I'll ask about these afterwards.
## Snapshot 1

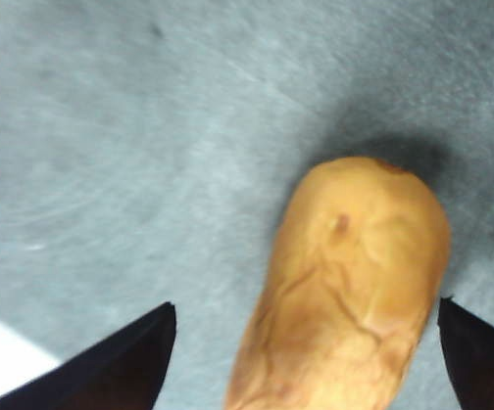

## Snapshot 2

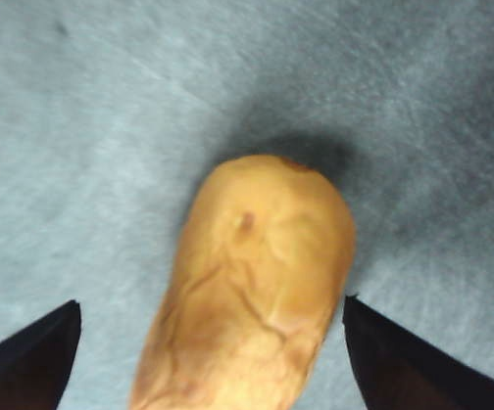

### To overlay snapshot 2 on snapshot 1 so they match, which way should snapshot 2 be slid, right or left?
Right.

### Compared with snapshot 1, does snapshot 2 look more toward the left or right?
Right.

